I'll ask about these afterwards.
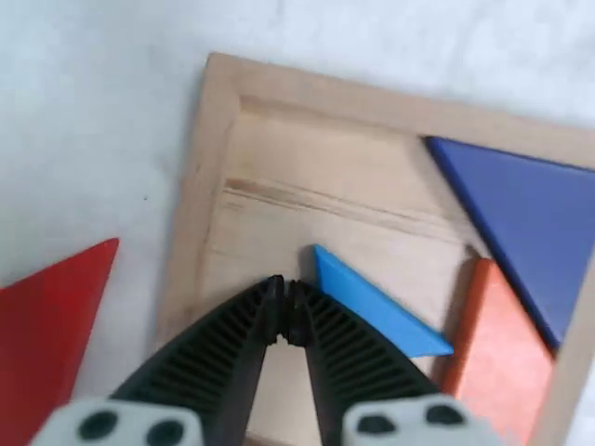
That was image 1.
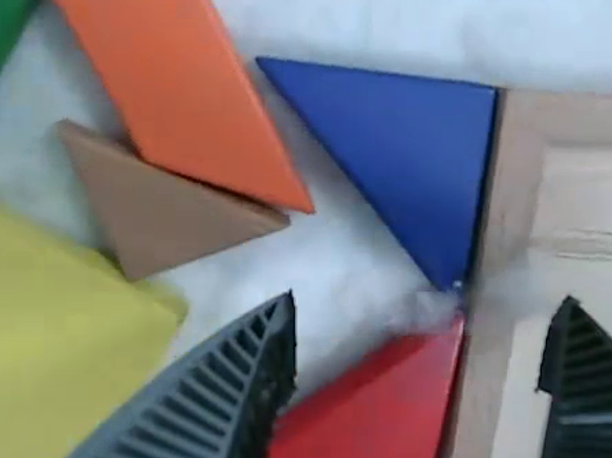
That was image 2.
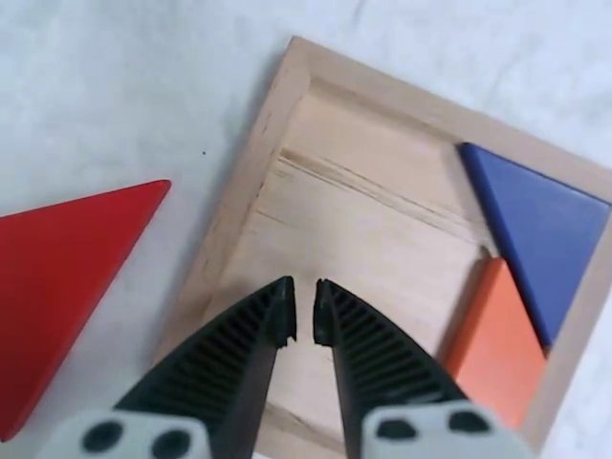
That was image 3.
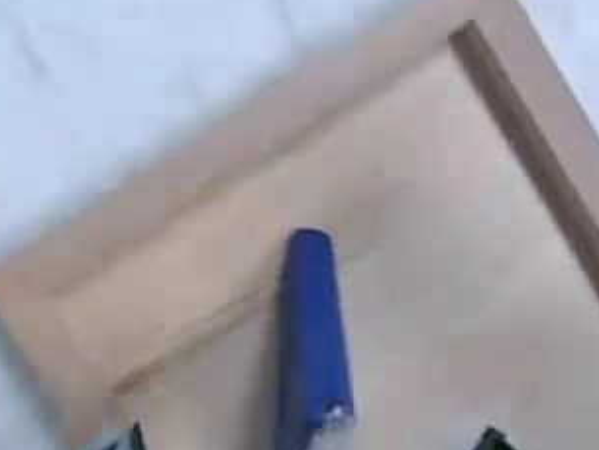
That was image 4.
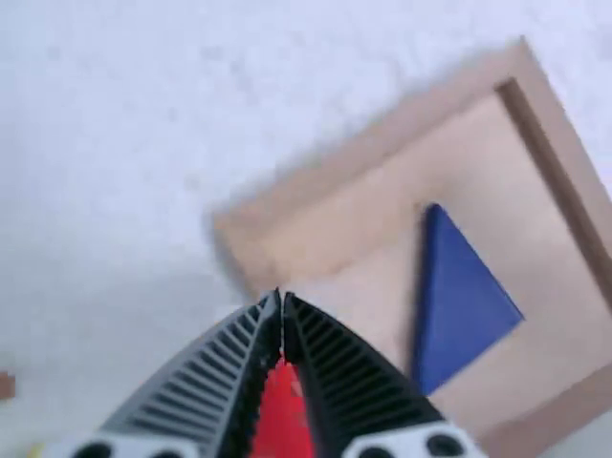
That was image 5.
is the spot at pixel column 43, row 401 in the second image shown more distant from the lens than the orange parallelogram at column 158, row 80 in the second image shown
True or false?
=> true
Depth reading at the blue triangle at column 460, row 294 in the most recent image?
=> around 146 mm
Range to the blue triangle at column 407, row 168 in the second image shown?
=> around 127 mm
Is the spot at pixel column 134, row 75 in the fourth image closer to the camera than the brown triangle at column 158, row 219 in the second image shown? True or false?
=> false
